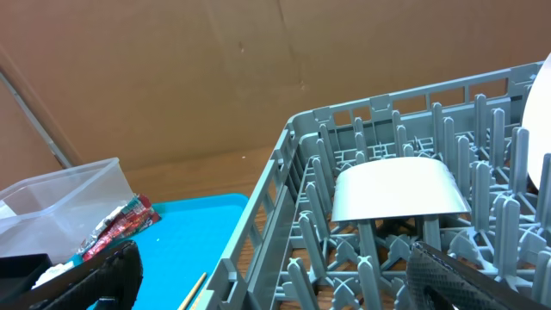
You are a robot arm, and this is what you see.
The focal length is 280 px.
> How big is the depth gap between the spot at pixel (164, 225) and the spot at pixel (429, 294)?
40.6 centimetres
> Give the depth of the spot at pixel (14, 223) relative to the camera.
46.0 centimetres
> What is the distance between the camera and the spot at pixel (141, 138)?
77.3 centimetres
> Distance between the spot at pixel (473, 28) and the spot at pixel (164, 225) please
62.8 centimetres
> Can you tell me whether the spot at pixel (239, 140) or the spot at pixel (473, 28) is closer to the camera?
The spot at pixel (473, 28)
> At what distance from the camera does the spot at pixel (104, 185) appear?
53.7 centimetres
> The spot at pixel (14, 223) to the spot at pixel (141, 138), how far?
35.8 centimetres
